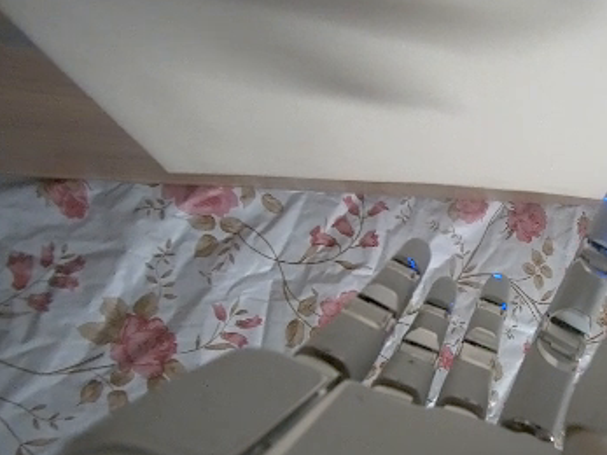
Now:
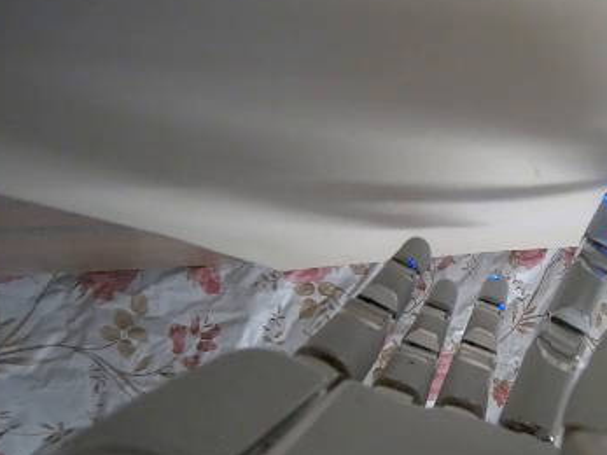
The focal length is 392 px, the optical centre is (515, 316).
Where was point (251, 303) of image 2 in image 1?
[129, 232]
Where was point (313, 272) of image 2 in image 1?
[215, 202]
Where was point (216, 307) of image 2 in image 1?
[78, 234]
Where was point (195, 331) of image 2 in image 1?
[47, 263]
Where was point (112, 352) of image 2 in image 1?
out of view
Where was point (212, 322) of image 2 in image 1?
[73, 253]
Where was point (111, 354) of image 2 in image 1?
out of view
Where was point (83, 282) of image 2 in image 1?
out of view
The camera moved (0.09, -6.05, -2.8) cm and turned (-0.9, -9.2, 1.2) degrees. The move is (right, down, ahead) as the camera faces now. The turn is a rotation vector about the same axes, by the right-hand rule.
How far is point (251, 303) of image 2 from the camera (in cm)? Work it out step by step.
In image 1: (129, 232)
Lens distortion: small, but non-square pixels can throw off triangulation
Depth: about 47.3 cm
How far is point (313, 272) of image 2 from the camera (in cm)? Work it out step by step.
In image 1: (215, 202)
Lens distortion: small, but non-square pixels can throw off triangulation
Depth: about 48.9 cm
